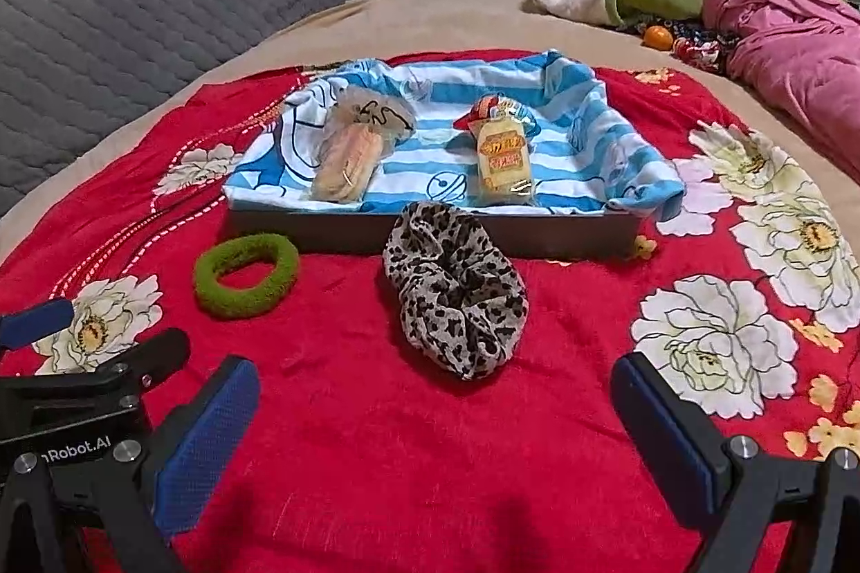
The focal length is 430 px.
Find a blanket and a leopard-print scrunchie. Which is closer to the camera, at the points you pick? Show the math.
Blanket: pixel (386, 505), depth ≈ 15.5 cm
Leopard-print scrunchie: pixel (463, 295), depth ≈ 23.0 cm
Compare the depths: 15.5 < 23.0
Closer to the camera: blanket
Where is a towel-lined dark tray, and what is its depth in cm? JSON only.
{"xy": [598, 236], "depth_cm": 27.2}
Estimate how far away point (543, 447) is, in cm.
17.6
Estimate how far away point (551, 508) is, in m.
0.15
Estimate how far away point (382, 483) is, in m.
0.16
